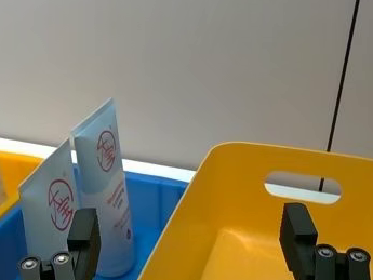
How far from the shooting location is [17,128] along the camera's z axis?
690 mm

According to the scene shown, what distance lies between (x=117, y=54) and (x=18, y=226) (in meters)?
0.263

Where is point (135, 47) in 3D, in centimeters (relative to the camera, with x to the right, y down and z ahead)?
(-6.6, -12.0, 55.8)

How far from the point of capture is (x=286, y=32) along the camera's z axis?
0.490 meters

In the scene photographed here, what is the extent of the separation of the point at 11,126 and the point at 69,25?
0.222 metres

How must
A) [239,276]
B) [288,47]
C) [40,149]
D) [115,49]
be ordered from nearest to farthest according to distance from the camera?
[239,276], [288,47], [115,49], [40,149]

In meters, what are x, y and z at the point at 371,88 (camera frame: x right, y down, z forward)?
(0.208, -0.058, 0.488)

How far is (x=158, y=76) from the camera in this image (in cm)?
56.9

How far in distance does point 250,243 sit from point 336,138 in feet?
0.574

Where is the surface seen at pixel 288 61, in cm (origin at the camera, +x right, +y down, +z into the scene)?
(11.8, -9.0, 50.5)

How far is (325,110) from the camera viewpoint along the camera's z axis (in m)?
0.520

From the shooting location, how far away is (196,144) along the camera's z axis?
60.6cm

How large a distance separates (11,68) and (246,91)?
354 mm

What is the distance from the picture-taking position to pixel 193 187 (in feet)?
1.268

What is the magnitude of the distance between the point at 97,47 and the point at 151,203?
230 mm

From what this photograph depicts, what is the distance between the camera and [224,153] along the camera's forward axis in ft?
1.403

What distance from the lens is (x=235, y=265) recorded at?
44.3 cm

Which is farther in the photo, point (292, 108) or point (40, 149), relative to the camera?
point (40, 149)

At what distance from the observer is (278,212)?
0.454 metres

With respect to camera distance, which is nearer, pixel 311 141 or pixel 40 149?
pixel 311 141

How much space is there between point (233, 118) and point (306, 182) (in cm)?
13.3

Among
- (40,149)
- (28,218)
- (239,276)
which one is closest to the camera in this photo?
(28,218)

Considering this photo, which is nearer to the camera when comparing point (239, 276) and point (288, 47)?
point (239, 276)
